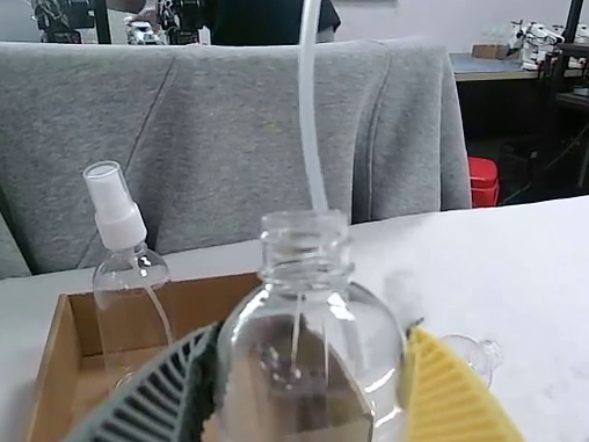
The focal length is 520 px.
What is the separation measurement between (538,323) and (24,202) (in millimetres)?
436

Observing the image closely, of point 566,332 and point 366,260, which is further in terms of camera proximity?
point 366,260

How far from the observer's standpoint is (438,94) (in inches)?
20.67

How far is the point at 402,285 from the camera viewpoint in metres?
0.452

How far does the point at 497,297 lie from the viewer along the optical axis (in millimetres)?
427

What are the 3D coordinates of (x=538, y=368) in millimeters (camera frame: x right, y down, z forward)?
(159, 96, 345)

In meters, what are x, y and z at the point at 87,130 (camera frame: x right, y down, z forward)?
(-0.178, -0.077, 0.447)

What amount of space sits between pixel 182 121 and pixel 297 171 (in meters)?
0.122

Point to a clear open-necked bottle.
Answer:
[304,405]

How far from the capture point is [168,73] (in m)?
0.444

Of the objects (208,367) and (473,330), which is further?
(473,330)

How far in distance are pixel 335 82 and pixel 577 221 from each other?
0.971 feet

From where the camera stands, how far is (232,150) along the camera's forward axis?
0.489 metres

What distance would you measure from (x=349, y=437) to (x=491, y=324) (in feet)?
1.053

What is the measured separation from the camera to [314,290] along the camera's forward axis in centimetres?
10.5

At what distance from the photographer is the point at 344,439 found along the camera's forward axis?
0.339 ft

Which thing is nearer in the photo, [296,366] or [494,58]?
[296,366]

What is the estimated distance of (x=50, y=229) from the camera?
479 mm
